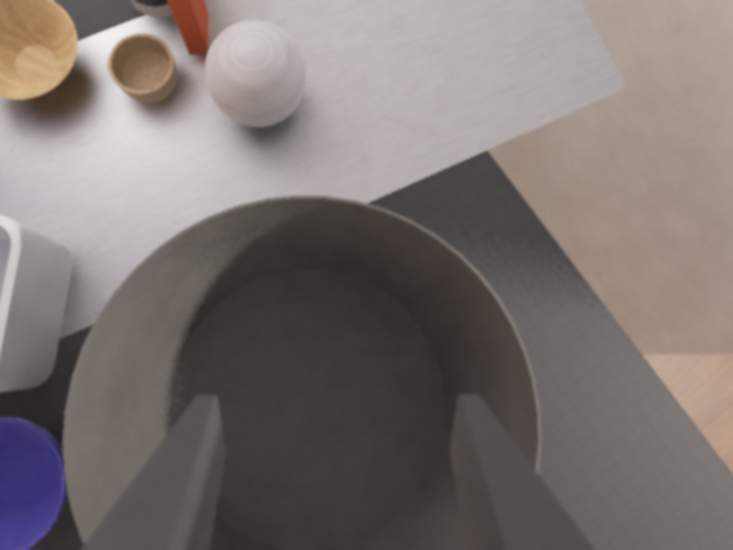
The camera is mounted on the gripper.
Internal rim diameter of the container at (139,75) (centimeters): 4cm
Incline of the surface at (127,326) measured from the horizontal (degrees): 85°
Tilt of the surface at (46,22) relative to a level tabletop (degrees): 46°
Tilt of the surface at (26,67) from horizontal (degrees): 1°
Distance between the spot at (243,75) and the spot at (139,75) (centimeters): 11cm
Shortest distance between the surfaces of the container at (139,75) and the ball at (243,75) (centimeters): 3cm
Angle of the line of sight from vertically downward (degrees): 10°
